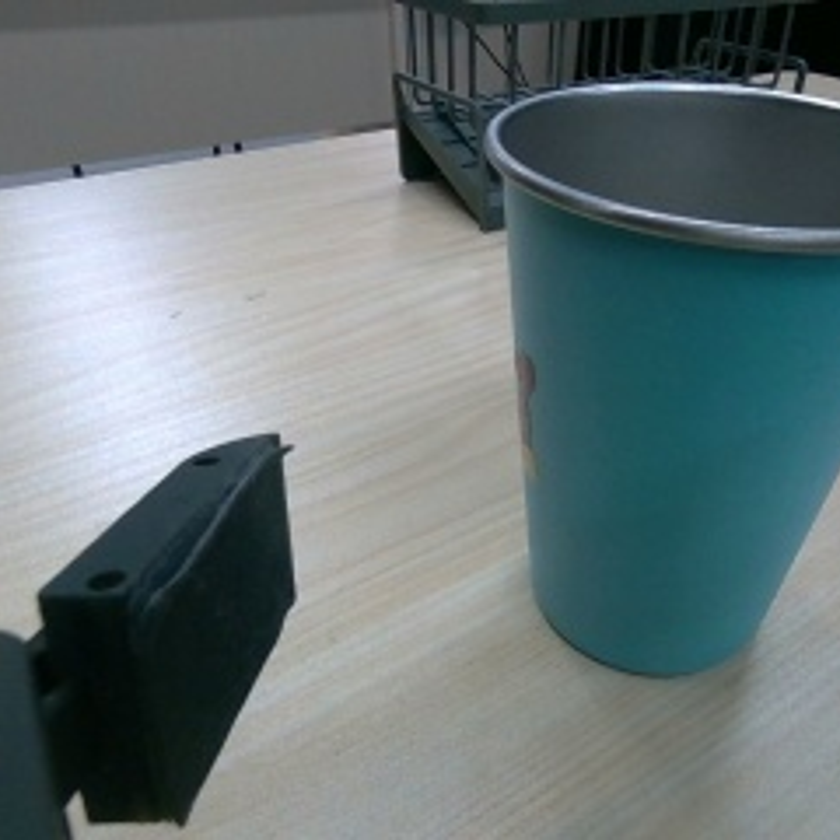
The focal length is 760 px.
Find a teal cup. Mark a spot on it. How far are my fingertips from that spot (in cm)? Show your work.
Where the fingertips would meet: at (579, 471), depth ≈ 11.4 cm
Teal cup: at (722, 393), depth ≈ 11.8 cm
Forward = object depth - fingertip depth = 11.8 - 11.4 = 0.4 cm
Right of the fingertips ≈ 2.3 cm
Down from the fingertips ≈ -1.2 cm
Distance = √(forward² + right² + down²) = √(0.4² + 2.3² + (-1.2)²) = 2.6 cm
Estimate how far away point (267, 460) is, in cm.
9.2
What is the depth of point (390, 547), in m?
0.206
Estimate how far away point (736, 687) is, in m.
0.174
